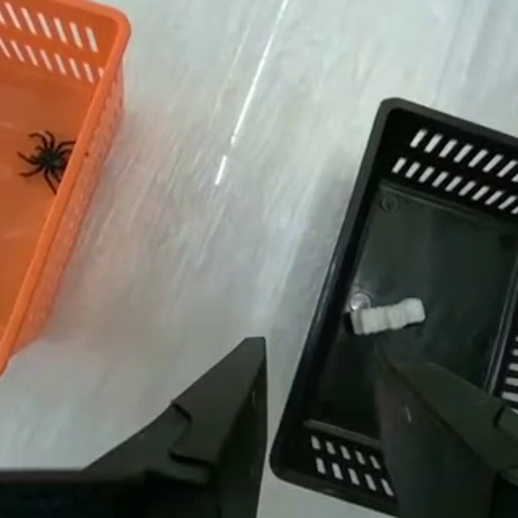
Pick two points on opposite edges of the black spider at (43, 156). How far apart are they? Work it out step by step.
True size ≈ 2.1 cm
Edge pixels: (36, 175), (53, 135)
Apparent size = √((53 - 36)² + (175 - 135)²) = 43 px
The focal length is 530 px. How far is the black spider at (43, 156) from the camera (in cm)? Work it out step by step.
Distance = focal length · true size / apparent size = 530 · 2.1 / 43 = 25.9 cm
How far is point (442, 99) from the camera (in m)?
0.268
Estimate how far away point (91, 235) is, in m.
0.247
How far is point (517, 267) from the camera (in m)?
0.253
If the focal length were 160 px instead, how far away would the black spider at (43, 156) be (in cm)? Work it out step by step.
Distance = focal length · true size / apparent size = 160 · 2.1 / 43 = 7.8 cm
